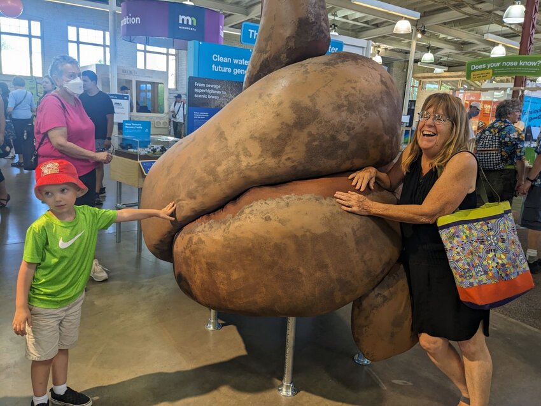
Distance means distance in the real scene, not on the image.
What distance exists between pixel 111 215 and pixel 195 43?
3.13 m

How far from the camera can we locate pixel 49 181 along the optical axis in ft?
5.33

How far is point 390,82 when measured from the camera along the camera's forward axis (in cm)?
189

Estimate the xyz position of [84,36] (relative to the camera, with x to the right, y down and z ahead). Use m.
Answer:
(-7.16, -6.42, 16.28)

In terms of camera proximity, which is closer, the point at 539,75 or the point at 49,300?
the point at 49,300

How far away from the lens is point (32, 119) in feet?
26.0

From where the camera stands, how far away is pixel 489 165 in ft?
14.2

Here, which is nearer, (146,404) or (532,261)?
(146,404)

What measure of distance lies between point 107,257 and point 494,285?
319cm

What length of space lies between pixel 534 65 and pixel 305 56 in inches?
221

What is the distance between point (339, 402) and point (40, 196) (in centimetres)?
165

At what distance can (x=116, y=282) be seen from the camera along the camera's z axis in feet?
10.8

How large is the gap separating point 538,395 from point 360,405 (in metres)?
0.98

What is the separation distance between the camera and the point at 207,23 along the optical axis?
6023 mm

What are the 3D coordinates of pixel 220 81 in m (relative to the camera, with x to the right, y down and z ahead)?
(-0.52, -1.26, 4.39)

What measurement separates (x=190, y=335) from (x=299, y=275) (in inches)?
47.0

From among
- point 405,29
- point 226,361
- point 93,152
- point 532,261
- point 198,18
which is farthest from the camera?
point 405,29

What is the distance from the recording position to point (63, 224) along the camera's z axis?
1704 mm

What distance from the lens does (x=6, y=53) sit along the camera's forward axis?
15.2 m

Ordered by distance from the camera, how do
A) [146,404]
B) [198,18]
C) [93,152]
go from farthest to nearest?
[198,18] > [93,152] > [146,404]

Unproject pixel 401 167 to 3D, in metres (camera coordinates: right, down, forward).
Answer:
(0.60, -0.16, 1.93)

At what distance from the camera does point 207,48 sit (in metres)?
4.52
